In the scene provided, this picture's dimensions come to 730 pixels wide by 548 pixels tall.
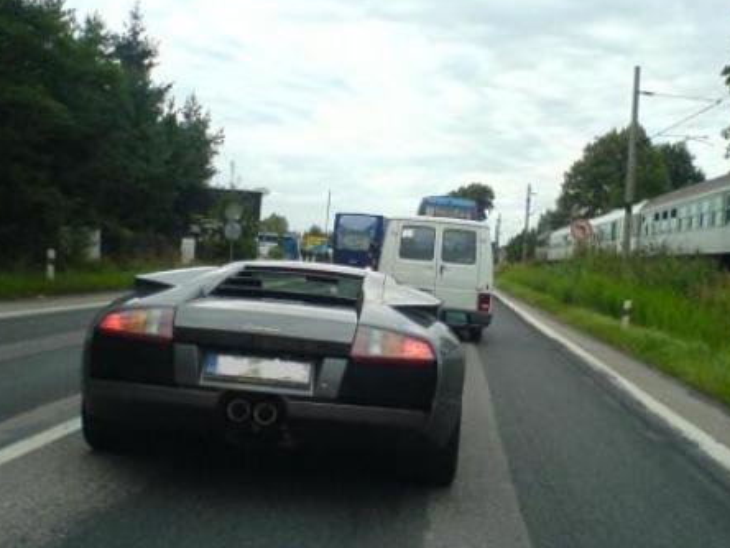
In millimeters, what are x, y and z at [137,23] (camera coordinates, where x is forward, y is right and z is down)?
(55110, -12526, -13754)

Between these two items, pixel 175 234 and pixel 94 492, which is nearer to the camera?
pixel 94 492

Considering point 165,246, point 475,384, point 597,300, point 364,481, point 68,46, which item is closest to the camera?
point 364,481

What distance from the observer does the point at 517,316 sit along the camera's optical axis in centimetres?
2640

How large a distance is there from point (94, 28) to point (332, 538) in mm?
45075

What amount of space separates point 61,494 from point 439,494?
1.98 metres

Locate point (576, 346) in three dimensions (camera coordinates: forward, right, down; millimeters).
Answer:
(17003, 3615, 1238)

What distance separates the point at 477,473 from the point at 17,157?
91.5ft

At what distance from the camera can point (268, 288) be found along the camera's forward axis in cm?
592

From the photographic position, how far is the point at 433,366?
4949mm

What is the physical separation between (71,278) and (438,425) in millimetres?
21568

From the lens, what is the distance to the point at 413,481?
5.58 m

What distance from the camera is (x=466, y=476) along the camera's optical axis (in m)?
5.99

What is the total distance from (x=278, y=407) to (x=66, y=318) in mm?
12759

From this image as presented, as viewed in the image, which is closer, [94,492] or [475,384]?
[94,492]

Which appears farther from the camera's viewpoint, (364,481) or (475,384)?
(475,384)

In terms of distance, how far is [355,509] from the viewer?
504 cm

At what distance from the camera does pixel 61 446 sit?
241 inches

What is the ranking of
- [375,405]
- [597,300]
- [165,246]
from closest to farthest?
[375,405] < [597,300] < [165,246]

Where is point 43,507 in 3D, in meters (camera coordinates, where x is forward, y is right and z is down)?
(4.69, -1.50, 1.09)

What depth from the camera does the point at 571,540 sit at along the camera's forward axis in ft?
15.3

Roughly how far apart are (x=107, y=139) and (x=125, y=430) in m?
34.4

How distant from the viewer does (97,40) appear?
120ft
